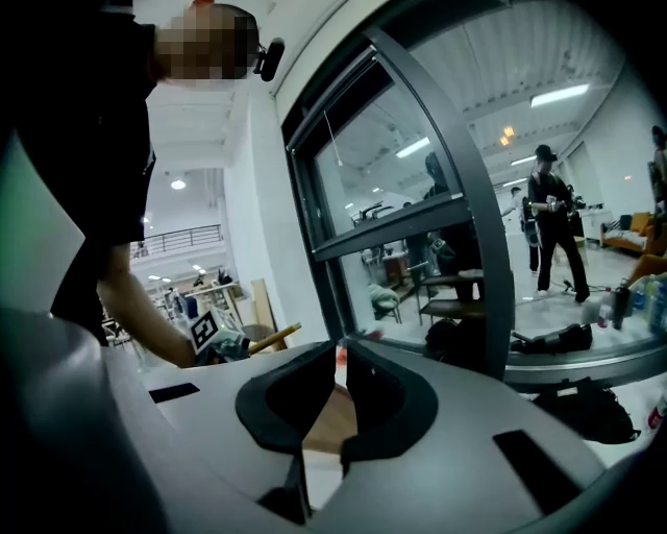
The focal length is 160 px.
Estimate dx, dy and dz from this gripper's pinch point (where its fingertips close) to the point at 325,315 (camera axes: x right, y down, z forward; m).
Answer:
(-0.080, 0.280, 0.921)

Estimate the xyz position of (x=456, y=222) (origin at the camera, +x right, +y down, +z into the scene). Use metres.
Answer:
(0.355, -0.130, 0.402)

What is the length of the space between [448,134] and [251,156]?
1082 millimetres

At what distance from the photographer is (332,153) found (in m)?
0.91

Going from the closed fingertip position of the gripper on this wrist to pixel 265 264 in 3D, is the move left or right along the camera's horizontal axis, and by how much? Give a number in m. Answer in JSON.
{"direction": "left", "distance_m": 0.457}

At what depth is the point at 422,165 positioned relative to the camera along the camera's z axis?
21.01 inches

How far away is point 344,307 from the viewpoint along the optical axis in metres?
1.12

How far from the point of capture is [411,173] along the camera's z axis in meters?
0.58

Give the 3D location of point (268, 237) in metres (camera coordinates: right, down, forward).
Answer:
(-0.411, -0.166, 0.869)

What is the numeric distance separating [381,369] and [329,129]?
1123 millimetres

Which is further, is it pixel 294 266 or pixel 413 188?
pixel 294 266

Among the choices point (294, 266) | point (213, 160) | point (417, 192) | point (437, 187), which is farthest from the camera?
point (213, 160)

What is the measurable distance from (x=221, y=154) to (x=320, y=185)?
5.883 ft

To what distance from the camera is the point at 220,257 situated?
555.4 cm

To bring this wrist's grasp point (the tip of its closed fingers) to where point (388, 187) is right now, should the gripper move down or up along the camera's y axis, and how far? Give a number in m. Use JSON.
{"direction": "up", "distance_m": 0.425}

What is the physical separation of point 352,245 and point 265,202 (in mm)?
603

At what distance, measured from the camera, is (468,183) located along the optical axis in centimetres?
31.9

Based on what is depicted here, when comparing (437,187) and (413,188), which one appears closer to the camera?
(437,187)

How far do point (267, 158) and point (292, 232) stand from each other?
1.835ft

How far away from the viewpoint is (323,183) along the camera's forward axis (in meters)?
1.06

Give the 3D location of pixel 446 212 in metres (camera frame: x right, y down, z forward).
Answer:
(0.328, -0.163, 0.414)

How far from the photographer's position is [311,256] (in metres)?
1.01

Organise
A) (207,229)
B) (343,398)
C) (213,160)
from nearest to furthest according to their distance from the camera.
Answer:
(343,398), (213,160), (207,229)

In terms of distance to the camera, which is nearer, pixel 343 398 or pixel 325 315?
pixel 343 398

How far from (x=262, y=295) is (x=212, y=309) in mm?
1148

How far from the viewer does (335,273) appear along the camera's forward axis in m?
1.10

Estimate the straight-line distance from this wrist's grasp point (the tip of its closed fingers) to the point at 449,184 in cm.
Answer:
51.9
